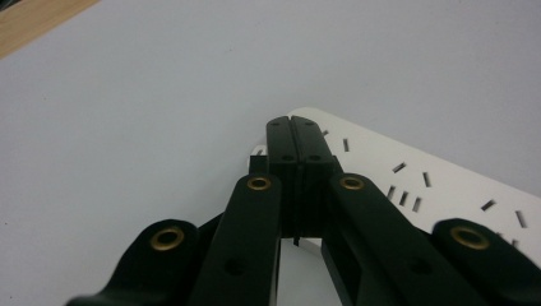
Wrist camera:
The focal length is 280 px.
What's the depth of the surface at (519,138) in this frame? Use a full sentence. The photo places the surface at (519,138) at a depth of 0.173 meters.
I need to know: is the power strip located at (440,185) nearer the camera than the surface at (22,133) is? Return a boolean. True
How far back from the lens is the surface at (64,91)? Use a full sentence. Measured from the camera, the surface at (64,91) is 0.214 meters away.
